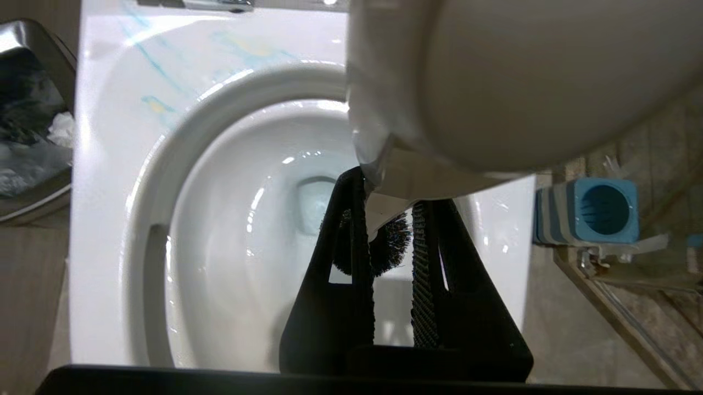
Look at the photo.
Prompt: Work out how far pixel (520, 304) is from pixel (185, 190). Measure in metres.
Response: 0.323m.

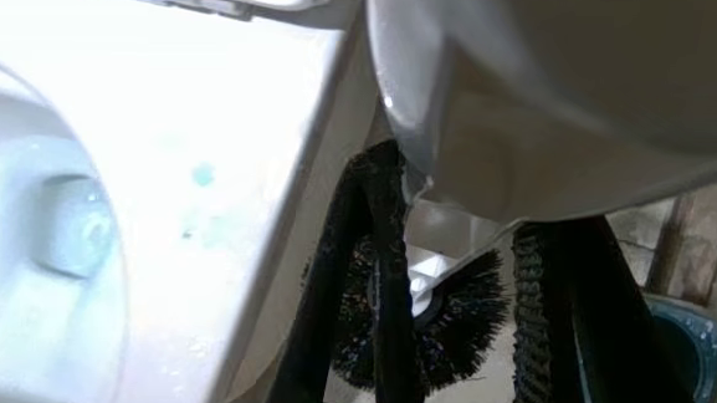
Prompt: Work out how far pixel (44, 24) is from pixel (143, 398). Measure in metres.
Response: 0.196m.

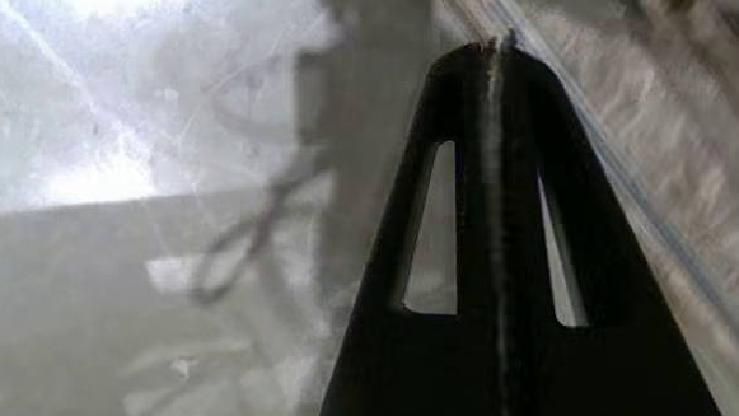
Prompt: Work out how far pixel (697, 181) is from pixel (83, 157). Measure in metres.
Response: 0.394m.

